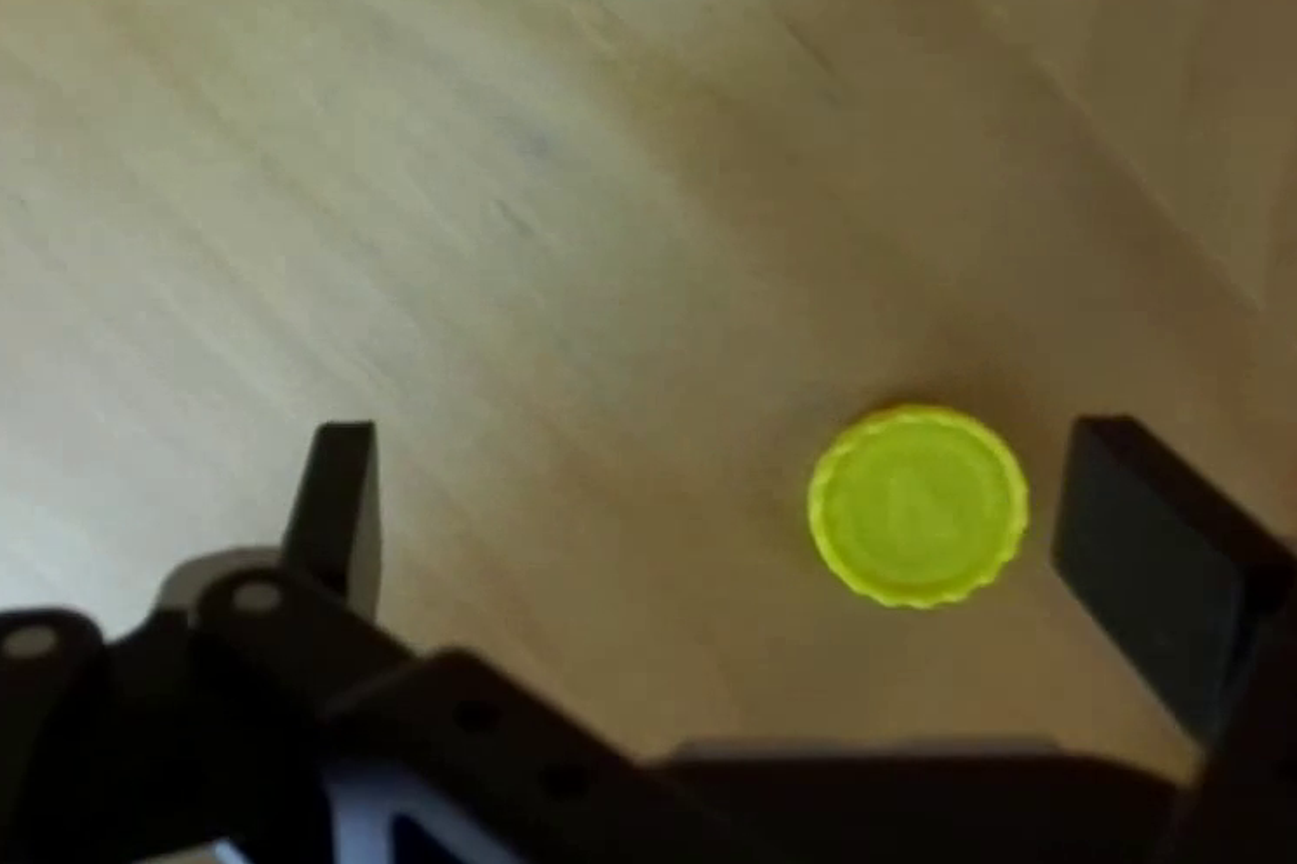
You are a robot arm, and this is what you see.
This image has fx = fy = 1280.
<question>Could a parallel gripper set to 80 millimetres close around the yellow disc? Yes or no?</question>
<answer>Yes</answer>
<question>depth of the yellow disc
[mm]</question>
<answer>194 millimetres</answer>
